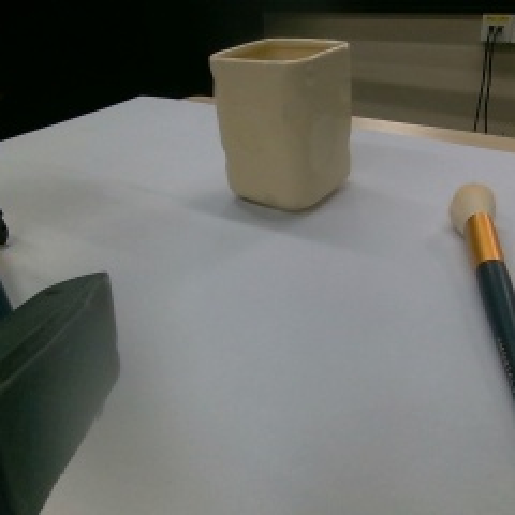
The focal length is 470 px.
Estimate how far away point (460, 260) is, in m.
0.29
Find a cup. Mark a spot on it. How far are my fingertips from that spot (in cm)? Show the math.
Where the fingertips would meet: at (336, 283), depth ≈ 11.2 cm
Cup: at (282, 123), depth ≈ 30.8 cm
Ahead = object depth - fingertip depth = 30.8 - 11.2 = 19.6 cm
Right of the fingertips ≈ -2.0 cm
Down from the fingertips ≈ -9.4 cm
Straight-line distance = √(ahead² + right² + down²) = √(19.6² + (-2.0)² + (-9.4)²) = 21.8 cm
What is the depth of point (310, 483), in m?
0.17
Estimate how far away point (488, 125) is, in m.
1.45
